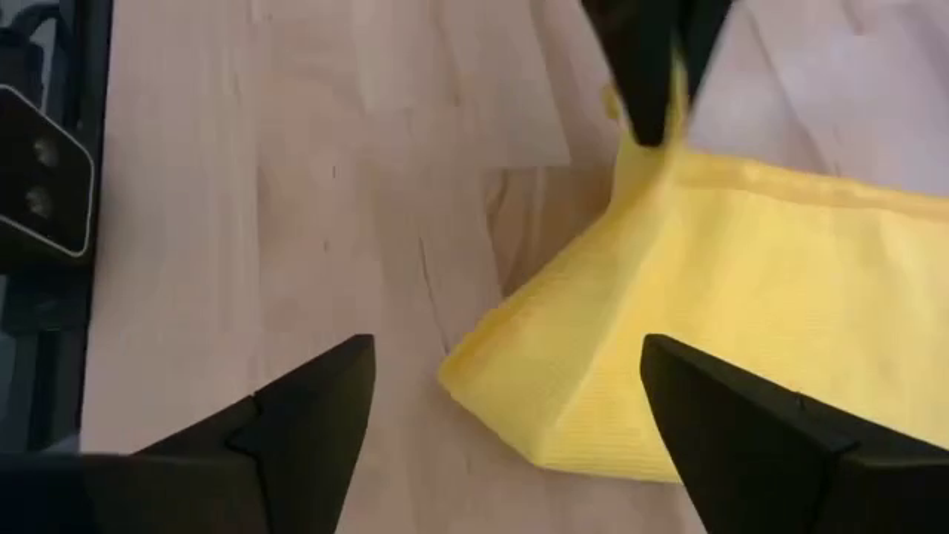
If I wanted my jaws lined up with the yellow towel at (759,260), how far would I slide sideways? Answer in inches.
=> Right by 4.7 inches.
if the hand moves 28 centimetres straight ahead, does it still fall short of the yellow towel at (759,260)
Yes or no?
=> No.
